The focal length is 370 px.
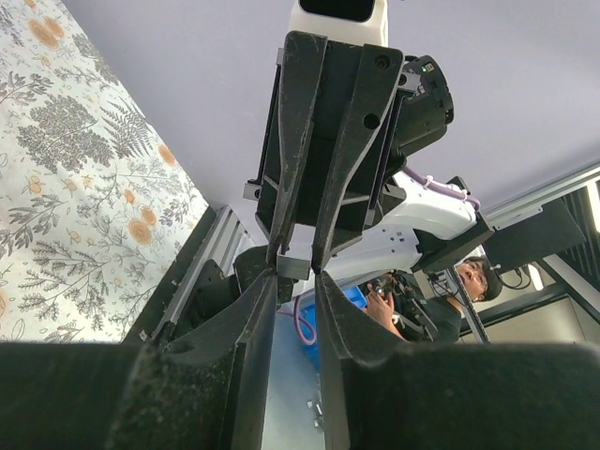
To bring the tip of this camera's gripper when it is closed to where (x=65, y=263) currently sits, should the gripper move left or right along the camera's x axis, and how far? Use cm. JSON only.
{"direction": "left", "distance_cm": 23.7}

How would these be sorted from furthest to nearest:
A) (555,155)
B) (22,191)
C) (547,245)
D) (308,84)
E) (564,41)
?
(547,245), (555,155), (564,41), (22,191), (308,84)

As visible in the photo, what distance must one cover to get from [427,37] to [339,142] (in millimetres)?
584

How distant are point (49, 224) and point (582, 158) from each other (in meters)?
0.93

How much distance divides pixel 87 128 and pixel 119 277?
0.719 ft

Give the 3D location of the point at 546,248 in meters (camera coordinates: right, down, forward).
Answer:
(0.600, 0.047, 0.888)

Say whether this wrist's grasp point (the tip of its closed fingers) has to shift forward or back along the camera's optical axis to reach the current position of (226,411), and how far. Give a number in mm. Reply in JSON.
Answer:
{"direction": "back", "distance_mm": 91}

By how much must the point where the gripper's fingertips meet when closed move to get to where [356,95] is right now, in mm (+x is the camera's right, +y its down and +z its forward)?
(31, -85, 30)

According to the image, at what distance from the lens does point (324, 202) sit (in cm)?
14.8

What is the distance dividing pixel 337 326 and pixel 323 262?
0.190 feet

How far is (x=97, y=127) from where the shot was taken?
517mm

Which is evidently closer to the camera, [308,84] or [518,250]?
[308,84]

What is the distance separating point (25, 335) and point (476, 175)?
30.53 inches

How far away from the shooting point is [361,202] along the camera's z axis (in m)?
0.20

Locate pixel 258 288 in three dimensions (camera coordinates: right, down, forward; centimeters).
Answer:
(-1.4, 1.9, 11.8)

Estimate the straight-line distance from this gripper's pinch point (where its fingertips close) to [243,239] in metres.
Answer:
0.67

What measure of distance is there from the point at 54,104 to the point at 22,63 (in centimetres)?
5.4

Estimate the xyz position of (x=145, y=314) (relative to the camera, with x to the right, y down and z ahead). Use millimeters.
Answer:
(-193, 104, 447)

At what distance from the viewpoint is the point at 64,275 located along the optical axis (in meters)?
0.36

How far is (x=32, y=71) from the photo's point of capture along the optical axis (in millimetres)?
447

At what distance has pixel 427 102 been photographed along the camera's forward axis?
0.26 meters

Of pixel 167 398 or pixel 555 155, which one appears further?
pixel 555 155

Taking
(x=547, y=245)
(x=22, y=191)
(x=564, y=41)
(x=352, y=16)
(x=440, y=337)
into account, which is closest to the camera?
(x=352, y=16)

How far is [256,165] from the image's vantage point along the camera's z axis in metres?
0.77

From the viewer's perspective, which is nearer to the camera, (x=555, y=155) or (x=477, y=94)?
(x=477, y=94)

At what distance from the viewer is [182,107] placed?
713 millimetres

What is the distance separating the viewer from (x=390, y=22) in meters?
0.61
